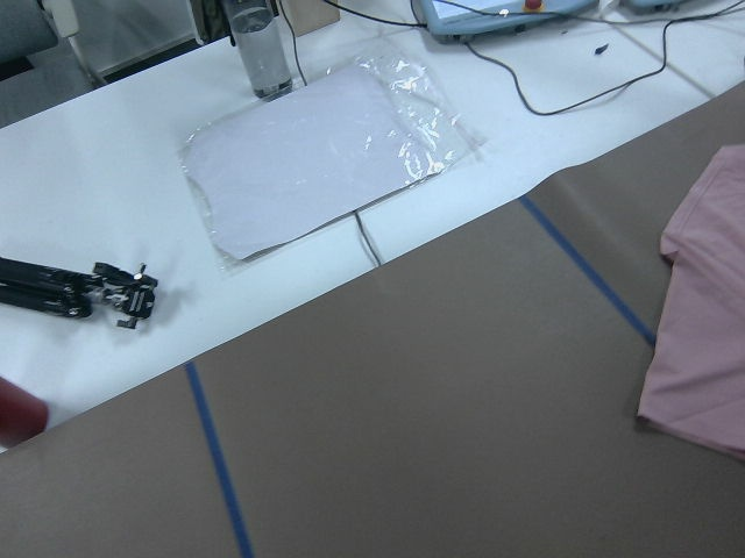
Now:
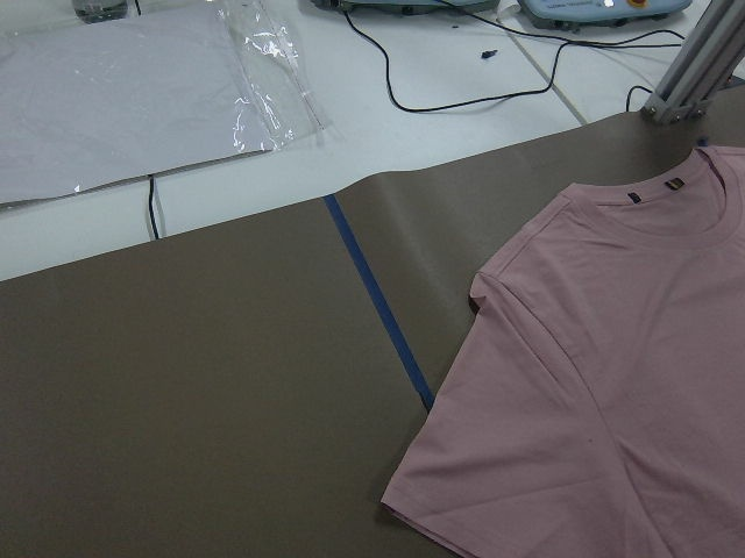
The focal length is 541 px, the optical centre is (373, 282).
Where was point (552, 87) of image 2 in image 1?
[667, 66]
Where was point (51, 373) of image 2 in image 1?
[364, 360]
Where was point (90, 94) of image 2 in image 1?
[288, 157]
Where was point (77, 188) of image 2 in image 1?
[302, 232]
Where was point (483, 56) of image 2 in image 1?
[597, 52]
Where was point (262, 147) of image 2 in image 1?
[432, 171]
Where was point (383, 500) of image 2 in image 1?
[639, 414]
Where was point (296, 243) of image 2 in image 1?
[507, 238]
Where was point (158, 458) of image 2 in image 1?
[460, 406]
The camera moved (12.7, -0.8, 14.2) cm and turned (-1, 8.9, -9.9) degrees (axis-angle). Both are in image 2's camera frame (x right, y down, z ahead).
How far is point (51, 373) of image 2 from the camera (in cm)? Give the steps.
Match in image 1: (364, 360)
Lens distortion: small
Corrected for the turn = (364, 360) rotated by (1, -8.9, 9.9) degrees = (267, 342)
Disparity in x = 267 - 51 = 216 px
Pixels from centre = 267 - 373 = -106 px
Depth = (focal length · move right - pixels from centre · move ahead) / disparity = (541 · 12.7 - (-106) · 14.2) / 216 = (6870.7 - (-1505.2)) / 216 = 8375.9 / 216 = 38.8 cm
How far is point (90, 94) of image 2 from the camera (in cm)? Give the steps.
Match in image 1: (288, 157)
Lens distortion: small
Corrected for the turn = (288, 157) rotated by (1, -8.9, 9.9) degrees = (224, 122)
Disparity in x = 224 - 90 = 134 px
Pixels from centre = 224 - 373 = -149 px
Depth = (focal length · move right - pixels from centre · move ahead) / disparity = (541 · 12.7 - (-149) · 14.2) / 134 = (6870.7 - (-2115.8)) / 134 = 8986.5 / 134 = 67.1 cm
